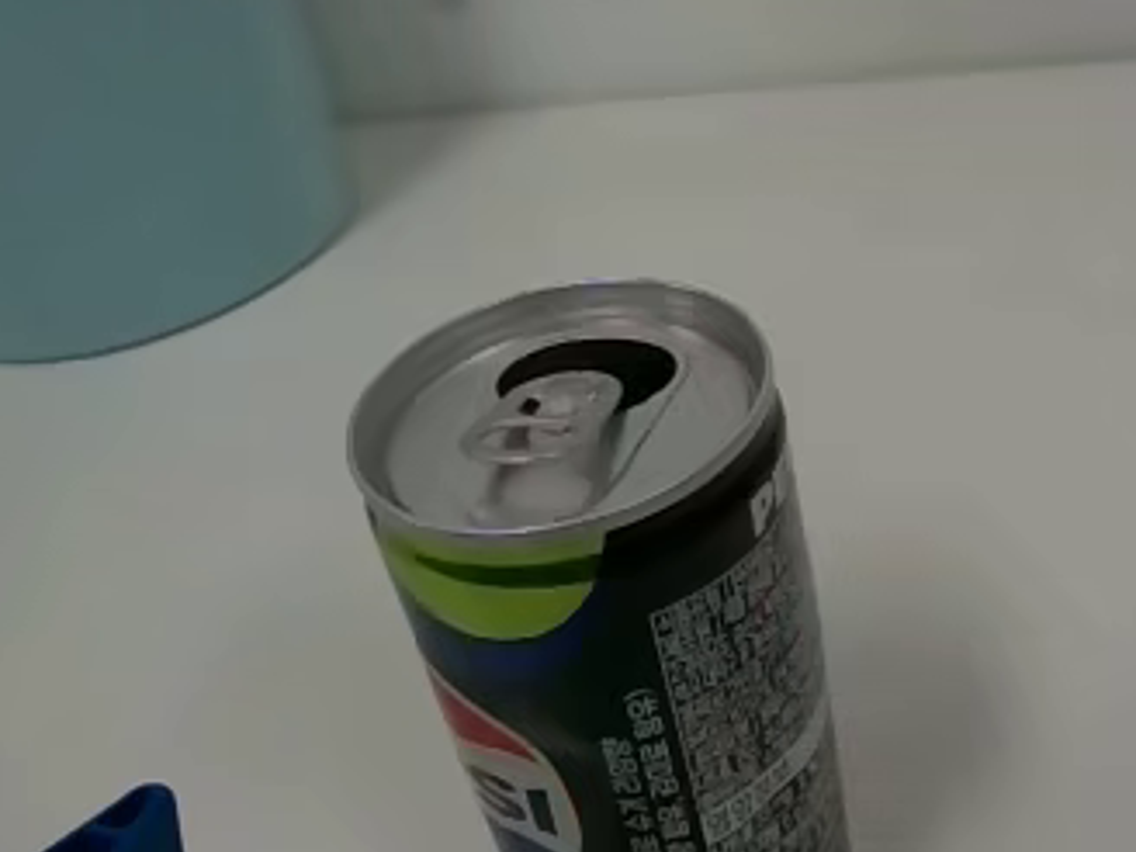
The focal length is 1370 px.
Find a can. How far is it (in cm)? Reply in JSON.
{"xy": [621, 659], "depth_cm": 15.7}
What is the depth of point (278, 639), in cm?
29.5
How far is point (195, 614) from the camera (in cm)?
30.7
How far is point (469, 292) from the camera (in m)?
0.410
